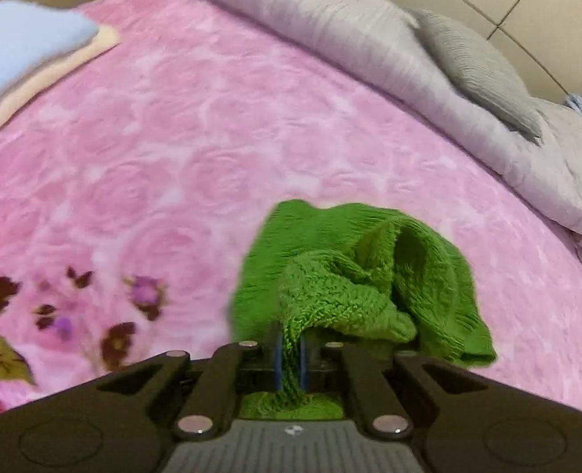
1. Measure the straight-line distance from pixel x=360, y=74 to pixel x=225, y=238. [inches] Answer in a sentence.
That's roughly 21.1 inches.
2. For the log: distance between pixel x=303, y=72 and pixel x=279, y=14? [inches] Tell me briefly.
About 6.8 inches apart.
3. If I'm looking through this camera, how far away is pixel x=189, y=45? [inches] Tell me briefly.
About 21.2 inches from the camera.
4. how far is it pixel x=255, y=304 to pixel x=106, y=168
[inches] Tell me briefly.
Best guess: 9.4 inches.
